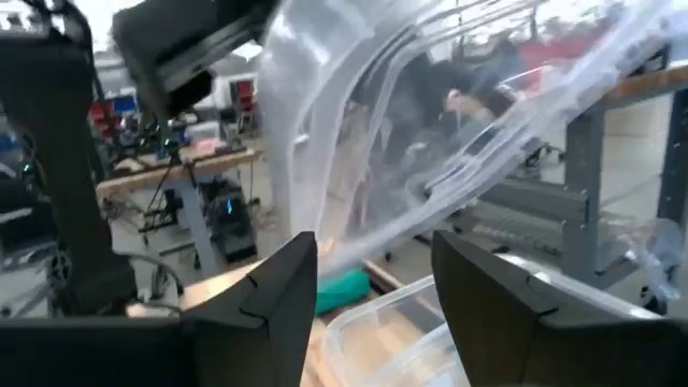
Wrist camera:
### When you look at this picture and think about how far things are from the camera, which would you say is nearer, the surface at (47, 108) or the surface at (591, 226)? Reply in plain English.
In this photo, of the surface at (47, 108) and the surface at (591, 226), the one closer to the camera is the surface at (47, 108).

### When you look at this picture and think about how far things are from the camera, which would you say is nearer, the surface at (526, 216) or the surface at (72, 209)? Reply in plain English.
In this photo, of the surface at (526, 216) and the surface at (72, 209), the one closer to the camera is the surface at (72, 209).

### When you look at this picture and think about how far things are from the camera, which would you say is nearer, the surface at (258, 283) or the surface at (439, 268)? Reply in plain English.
In this photo, of the surface at (258, 283) and the surface at (439, 268), the one closer to the camera is the surface at (258, 283).

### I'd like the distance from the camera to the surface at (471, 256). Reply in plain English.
Along the camera's viewing axis, the surface at (471, 256) is 3.3 inches out.

